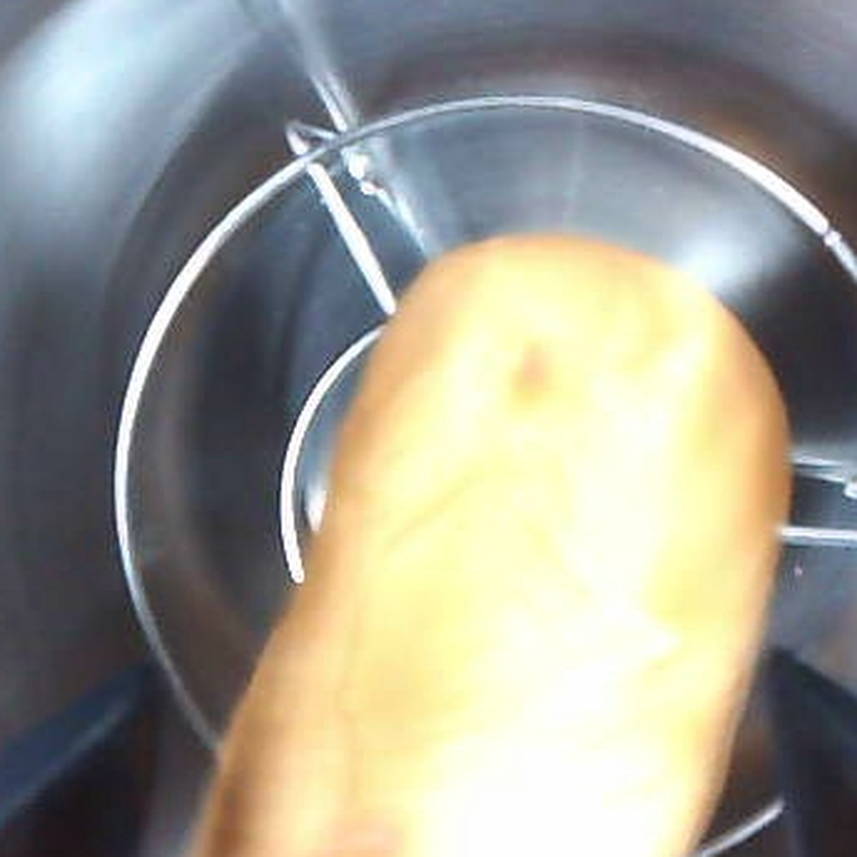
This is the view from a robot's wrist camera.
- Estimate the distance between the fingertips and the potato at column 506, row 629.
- 0.9 inches.
